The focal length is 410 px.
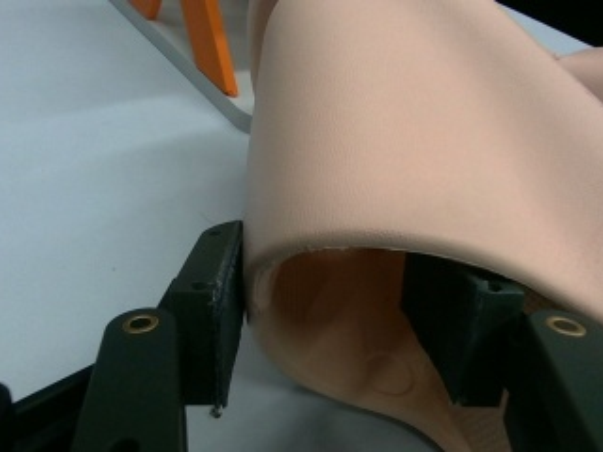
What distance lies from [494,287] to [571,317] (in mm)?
12

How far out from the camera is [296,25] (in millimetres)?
111

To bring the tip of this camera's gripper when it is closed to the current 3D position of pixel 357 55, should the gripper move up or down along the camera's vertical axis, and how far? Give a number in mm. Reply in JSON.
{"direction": "up", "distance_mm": 48}

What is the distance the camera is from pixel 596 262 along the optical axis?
7.8 cm

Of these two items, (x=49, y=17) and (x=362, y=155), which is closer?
(x=362, y=155)

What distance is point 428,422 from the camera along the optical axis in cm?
11.1

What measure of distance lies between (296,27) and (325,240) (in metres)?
0.07

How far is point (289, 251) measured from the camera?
0.263 feet

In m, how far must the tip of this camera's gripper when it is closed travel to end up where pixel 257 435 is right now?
0.06

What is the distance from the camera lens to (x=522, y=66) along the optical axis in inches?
3.74

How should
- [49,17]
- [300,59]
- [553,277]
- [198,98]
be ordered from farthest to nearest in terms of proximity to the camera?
[49,17] > [198,98] > [300,59] > [553,277]

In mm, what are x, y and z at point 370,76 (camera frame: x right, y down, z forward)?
(16, -34, 94)

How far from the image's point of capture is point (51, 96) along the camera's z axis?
218 millimetres

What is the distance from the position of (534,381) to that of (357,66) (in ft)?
0.24

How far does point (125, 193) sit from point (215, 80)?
9.1 cm

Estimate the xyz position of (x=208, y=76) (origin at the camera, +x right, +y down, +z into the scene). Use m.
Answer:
(-0.055, -0.088, 0.237)

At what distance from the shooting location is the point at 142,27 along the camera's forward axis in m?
0.29

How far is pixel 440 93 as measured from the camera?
9.3 centimetres

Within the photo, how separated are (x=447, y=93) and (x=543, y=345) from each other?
58mm

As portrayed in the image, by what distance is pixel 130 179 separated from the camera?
0.613 feet

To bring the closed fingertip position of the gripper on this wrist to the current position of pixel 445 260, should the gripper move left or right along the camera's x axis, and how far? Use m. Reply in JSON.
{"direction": "right", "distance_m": 0.022}

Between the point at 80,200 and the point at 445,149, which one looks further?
the point at 80,200

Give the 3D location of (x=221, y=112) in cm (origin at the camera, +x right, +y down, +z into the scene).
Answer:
(-4.7, -6.6, 23.7)

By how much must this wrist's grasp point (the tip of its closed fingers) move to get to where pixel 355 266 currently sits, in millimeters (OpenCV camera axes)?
(12, 7, 31)

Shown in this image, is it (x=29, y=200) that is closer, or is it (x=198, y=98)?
(x=29, y=200)

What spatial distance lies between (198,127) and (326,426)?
0.17 metres

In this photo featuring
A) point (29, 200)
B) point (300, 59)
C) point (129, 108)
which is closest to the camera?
point (300, 59)
